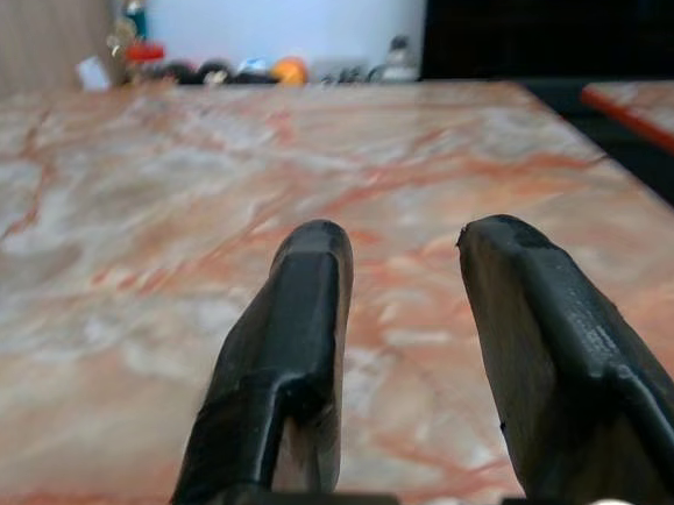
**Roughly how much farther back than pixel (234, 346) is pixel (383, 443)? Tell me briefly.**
It's 14.7cm farther away.

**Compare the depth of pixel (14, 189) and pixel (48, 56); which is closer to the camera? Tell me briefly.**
I'd say pixel (14, 189).

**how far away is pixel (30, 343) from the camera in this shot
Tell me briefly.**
It's 27.8cm away.

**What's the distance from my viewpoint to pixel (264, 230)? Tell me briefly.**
It's about 39.0cm away.

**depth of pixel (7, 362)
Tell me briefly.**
It's 26.6cm away.

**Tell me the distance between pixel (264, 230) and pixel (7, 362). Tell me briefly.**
roughly 19.4cm

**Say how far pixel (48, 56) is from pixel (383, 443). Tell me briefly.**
Somewhere around 120.4cm.

